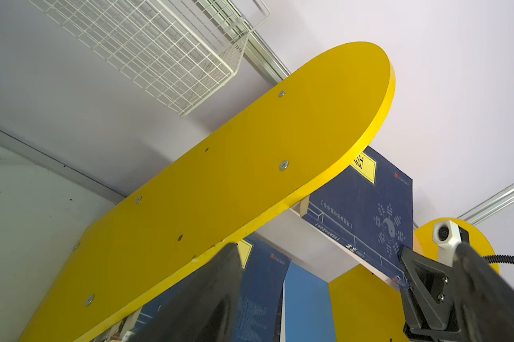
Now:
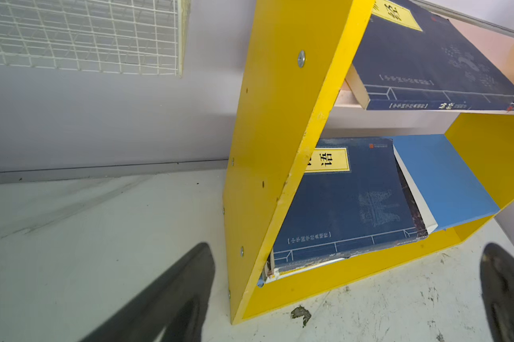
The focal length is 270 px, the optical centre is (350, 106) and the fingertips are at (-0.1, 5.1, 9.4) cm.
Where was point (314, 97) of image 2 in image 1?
[281, 196]
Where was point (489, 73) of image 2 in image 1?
[400, 243]
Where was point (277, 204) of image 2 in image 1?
[191, 261]
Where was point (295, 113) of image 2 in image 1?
[257, 199]
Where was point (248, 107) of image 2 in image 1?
[199, 165]
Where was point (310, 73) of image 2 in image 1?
[286, 179]
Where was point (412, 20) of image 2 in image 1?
[372, 171]
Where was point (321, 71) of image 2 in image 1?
[297, 182]
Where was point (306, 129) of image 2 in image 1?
[261, 214]
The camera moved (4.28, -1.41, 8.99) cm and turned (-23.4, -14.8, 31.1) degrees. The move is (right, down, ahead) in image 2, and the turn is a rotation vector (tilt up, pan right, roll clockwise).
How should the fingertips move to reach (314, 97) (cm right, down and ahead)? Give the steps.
In image 1: (281, 196)
Lens distortion: small
Without the rotation = (281, 196) rotated by (23.4, 14.8, -31.1) degrees = (375, 89)
Shift in x = 375 − 314 = 61 px
Pixels from centre = 375 − 350 = 25 px
Depth = (focal length × move right − pixels from centre × move ahead) / shift = (270 × 4.28 − 25 × 8.99) / 61 = (1155.6 − 224.75) / 61 = 930.85 / 61 = 15.3 cm
Right of the camera = (x − centre x) × depth / focal length = (314 − 350) × 15.3 / 270 = -2.0 cm
Down from the camera = (y − centre y) × depth / focal length = (97 − 106) × 15.3 / 270 = -0.5 cm
Offset = (right, down, depth) − fingertips = (-2.0, -0.5, 15.3) − (-0.1, 5.1, 9.4) = (-1.9, -5.6, 5.9) cm
Is that point where the fingertips would close? no
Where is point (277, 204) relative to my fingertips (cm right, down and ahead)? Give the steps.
In image 1: (191, 261)
Lens distortion: small, but non-square pixels can throw off triangulation
Estimated depth ≈ 21.4 cm
Right of the camera ≈ -5.8 cm
Down from the camera ≈ 7.3 cm
Offset = (right, down, depth) − fingertips = (-5.8, 7.3, 21.4) − (-0.1, 5.1, 9.4) = (-5.7, 2.2, 12.0) cm
Is that point where the fingertips would close? no
